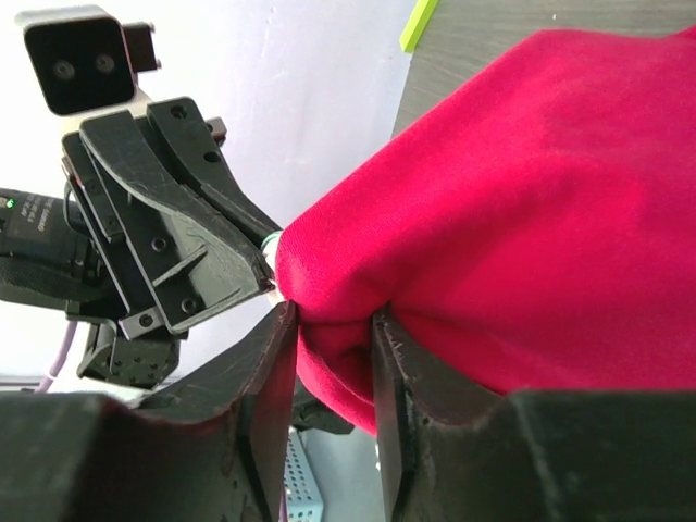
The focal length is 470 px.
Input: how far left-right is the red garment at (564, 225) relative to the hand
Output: It comes to 2.8 inches to the right.
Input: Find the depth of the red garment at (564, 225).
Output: 5.6 inches, roughly.
